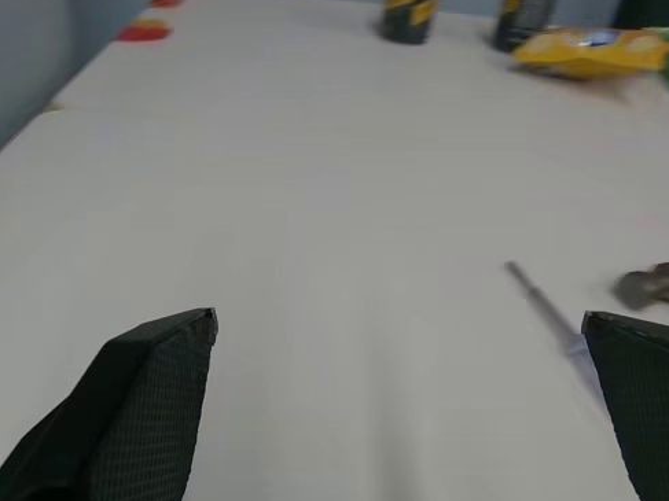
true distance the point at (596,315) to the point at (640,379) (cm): 1.9
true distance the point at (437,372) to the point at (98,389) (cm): 17.7
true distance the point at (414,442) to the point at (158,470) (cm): 14.1
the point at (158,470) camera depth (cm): 7.3
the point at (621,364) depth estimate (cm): 8.8
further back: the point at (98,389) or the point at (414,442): point at (414,442)
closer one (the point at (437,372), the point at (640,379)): point at (640,379)
